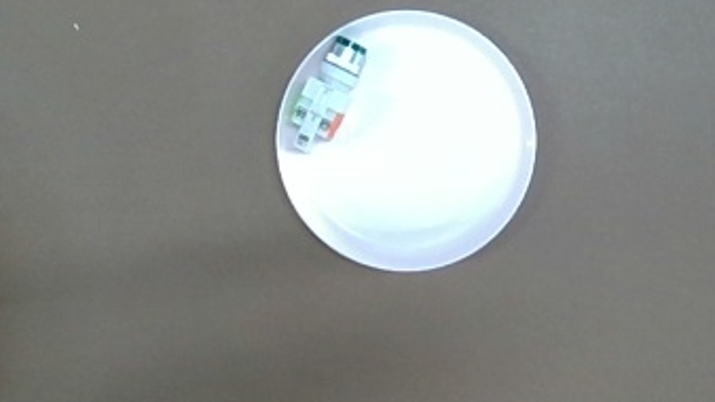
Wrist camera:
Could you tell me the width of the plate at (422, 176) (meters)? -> 0.186
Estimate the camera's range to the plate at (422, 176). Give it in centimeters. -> 59.9
